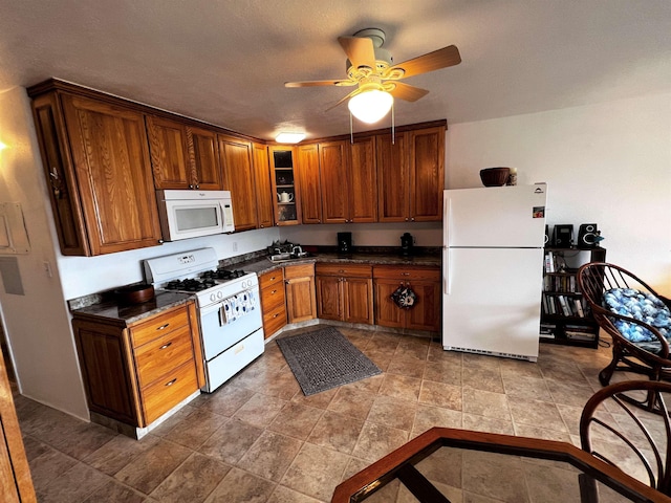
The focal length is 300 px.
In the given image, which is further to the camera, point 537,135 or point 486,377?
point 537,135

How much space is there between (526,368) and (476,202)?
160cm

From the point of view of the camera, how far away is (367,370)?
9.47 ft

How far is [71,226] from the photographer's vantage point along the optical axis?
81.3 inches

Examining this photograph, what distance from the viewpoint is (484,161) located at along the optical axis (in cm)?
345

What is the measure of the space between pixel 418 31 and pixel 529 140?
2.38m

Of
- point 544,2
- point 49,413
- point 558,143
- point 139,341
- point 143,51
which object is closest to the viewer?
point 544,2

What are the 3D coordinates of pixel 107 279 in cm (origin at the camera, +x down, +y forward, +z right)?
(23, 244, -185)

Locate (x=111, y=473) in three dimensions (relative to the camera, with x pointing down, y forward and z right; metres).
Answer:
(1.39, 1.88, -1.40)

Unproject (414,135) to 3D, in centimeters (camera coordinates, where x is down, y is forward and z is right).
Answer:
(-131, 340, 89)

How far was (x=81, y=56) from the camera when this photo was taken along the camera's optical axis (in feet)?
5.31

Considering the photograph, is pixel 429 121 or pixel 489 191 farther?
pixel 429 121

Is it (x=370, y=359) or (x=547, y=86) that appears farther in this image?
(x=370, y=359)

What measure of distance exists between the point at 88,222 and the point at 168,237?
1.90 feet

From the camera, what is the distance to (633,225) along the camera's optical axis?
3033 millimetres

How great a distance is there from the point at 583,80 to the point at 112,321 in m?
3.82

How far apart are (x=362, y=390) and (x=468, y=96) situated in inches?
105

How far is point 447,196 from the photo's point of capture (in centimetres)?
290

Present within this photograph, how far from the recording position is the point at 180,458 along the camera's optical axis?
197 centimetres

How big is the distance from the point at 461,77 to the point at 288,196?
2.50 meters

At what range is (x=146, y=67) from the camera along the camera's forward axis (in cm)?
178

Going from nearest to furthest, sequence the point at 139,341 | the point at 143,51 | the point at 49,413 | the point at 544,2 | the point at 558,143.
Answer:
the point at 544,2, the point at 143,51, the point at 139,341, the point at 49,413, the point at 558,143

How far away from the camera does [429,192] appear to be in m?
3.46
